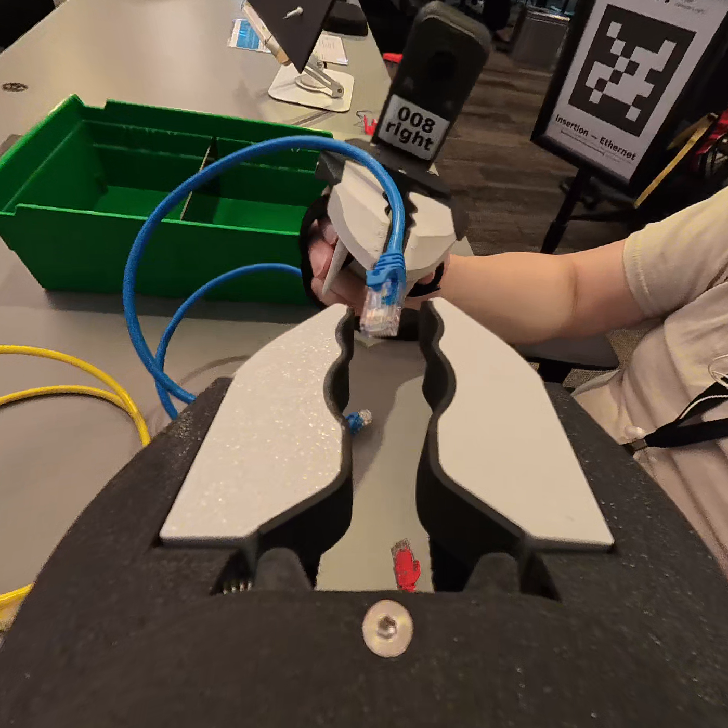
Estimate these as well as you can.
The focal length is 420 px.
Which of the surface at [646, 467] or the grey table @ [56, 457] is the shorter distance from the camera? The grey table @ [56, 457].
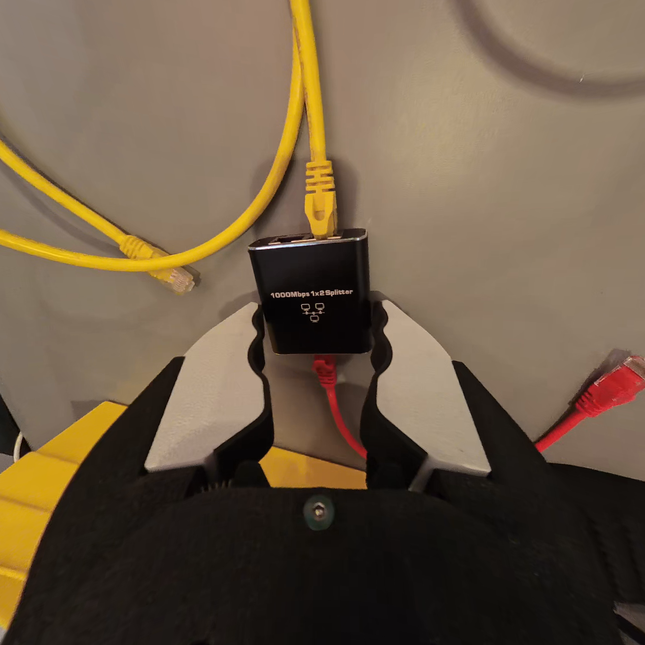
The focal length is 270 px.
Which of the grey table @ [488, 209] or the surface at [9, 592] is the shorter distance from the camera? The grey table @ [488, 209].
